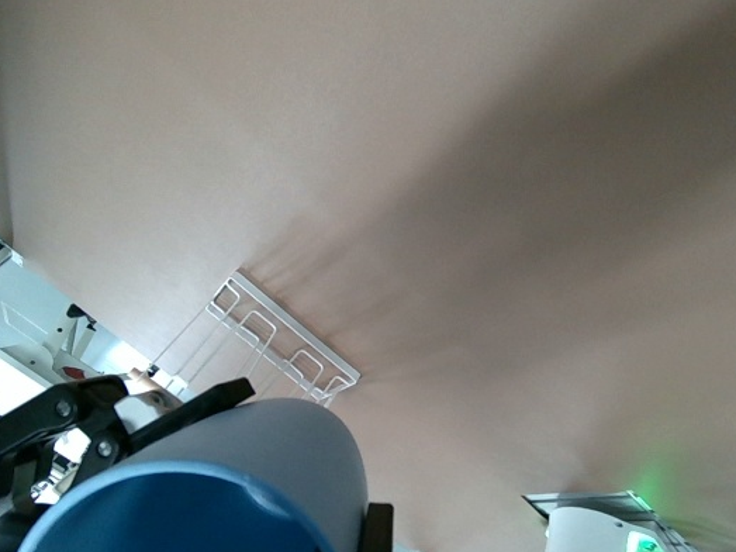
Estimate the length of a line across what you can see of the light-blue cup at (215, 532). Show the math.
Actual span ~ 7.7 cm
Edges: (33, 527), (358, 537)
Apparent span = sqrt((358 - 33)**2 + (537 - 527)**2) = 325 px
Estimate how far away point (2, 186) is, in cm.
85.2
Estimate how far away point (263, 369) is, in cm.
89.9
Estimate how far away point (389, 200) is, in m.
0.505
